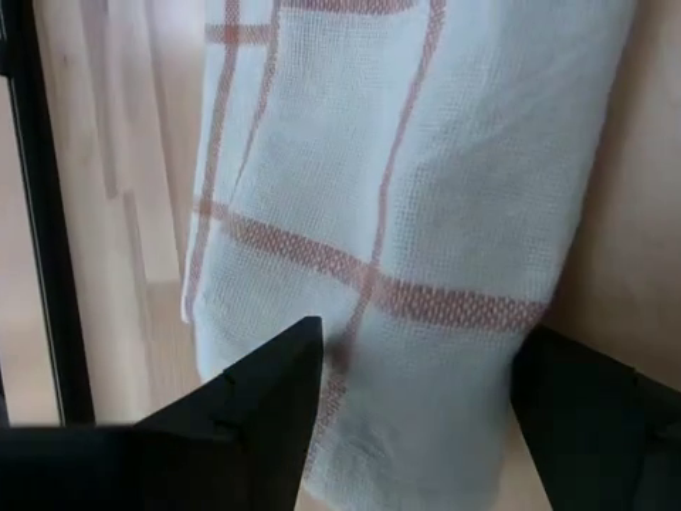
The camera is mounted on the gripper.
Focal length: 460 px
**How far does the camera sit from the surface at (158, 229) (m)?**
0.264 m

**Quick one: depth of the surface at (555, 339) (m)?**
0.087 m

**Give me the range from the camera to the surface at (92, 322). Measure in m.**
0.362 m

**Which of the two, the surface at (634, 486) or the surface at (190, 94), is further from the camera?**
The surface at (190, 94)

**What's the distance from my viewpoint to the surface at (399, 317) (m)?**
0.098 m

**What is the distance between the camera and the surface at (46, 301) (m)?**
0.370 m

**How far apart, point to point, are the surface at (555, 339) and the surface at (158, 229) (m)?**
0.230 m

